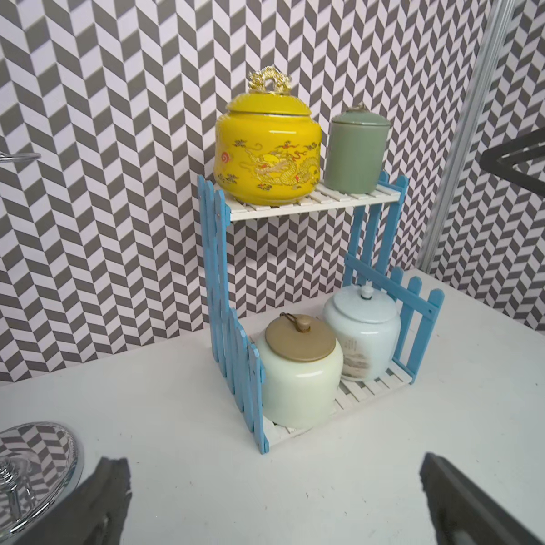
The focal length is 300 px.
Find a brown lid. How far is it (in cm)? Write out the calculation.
Position in the image: (301, 339)
Edge pixels: (267, 328), (334, 348)
Size in pixels = √((334 - 267)² + (348 - 328)²) = 70 px
True size ≈ 9.3 cm
Depth = focal length × true size / size in pixels = 300 × 9.3 / 70 = 39.9 cm
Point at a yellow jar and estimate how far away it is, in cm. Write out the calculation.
Position in the image: (268, 135)
Edge pixels: (216, 134), (320, 138)
Size in pixels = √((320 - 216)² + (138 - 134)²) = 104 px
True size ≈ 12.1 cm
Depth = focal length × true size / size in pixels = 300 × 12.1 / 104 = 34.9 cm
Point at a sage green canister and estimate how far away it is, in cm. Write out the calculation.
Position in the image: (359, 127)
Edge pixels: (328, 143), (383, 153)
Size in pixels = √((383 - 328)² + (153 - 143)²) = 56 px
True size ≈ 7.8 cm
Depth = focal length × true size / size in pixels = 300 × 7.8 / 56 = 41.8 cm
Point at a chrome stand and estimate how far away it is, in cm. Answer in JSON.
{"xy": [7, 478], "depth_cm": 35.2}
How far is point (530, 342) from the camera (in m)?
0.634
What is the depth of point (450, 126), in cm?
75.0
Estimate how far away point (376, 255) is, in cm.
82.5
